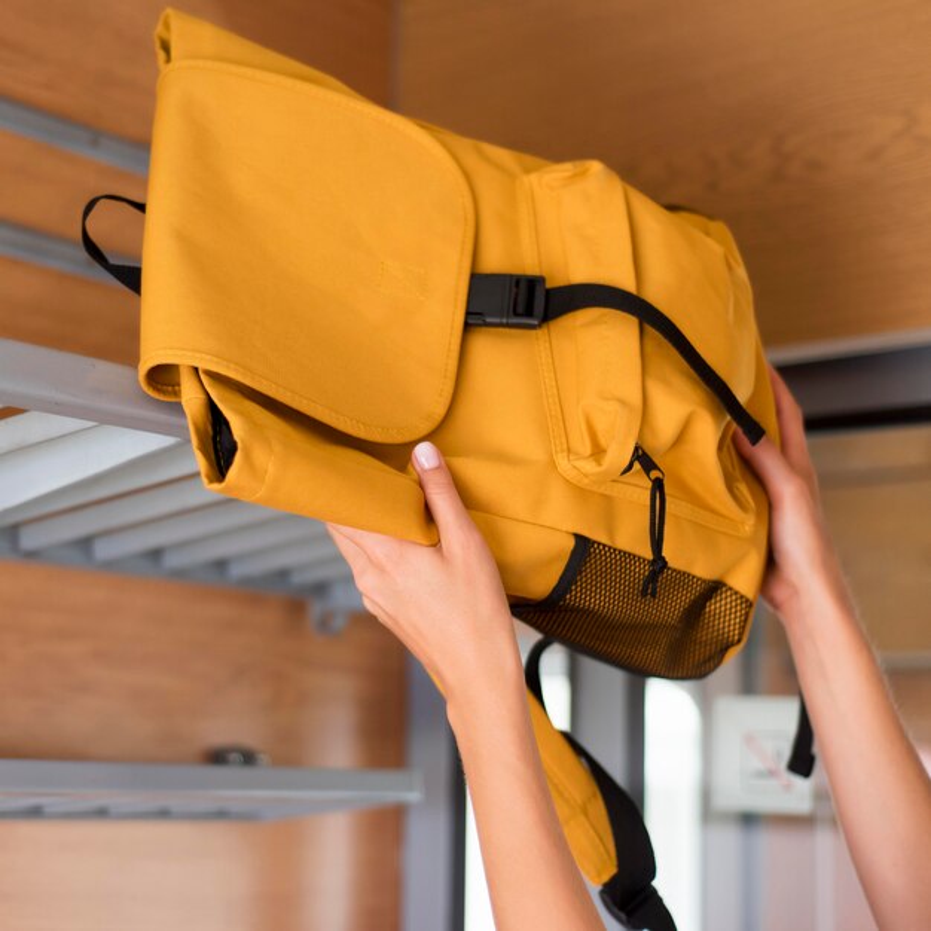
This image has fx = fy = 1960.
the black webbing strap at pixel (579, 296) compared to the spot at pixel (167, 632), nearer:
black webbing strap at pixel (579, 296)
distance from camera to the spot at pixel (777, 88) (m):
1.62
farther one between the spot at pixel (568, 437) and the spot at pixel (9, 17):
spot at pixel (9, 17)
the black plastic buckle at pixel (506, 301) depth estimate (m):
1.19
